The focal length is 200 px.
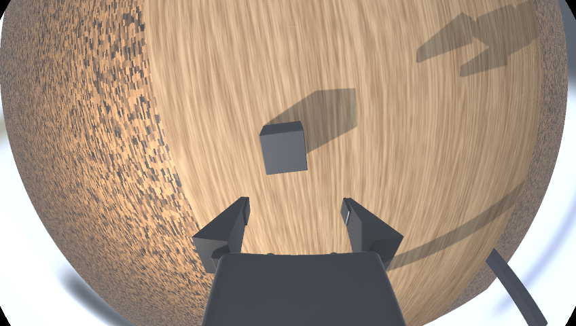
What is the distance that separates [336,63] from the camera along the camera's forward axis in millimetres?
249

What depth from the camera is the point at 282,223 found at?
0.357m

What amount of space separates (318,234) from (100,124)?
1457 mm

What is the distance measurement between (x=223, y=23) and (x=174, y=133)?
0.185m

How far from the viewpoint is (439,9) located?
0.648 ft

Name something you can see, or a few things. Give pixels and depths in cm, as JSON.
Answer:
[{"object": "block", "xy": [283, 147], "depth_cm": 24.2}]

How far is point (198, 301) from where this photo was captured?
1662mm

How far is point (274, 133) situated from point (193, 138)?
144 mm

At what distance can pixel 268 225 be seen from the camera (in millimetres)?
359

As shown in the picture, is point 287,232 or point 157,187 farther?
point 157,187

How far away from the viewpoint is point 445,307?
2.268ft

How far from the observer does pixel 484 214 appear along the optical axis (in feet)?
1.262

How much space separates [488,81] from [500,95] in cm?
6.7

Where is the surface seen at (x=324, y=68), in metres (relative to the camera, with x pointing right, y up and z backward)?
(0.050, 0.131, -0.252)

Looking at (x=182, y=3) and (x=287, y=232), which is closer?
(x=182, y=3)

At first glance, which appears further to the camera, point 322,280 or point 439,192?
point 439,192

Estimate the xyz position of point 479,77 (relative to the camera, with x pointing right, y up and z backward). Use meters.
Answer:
(0.378, 0.169, -0.240)

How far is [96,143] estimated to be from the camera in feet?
3.090
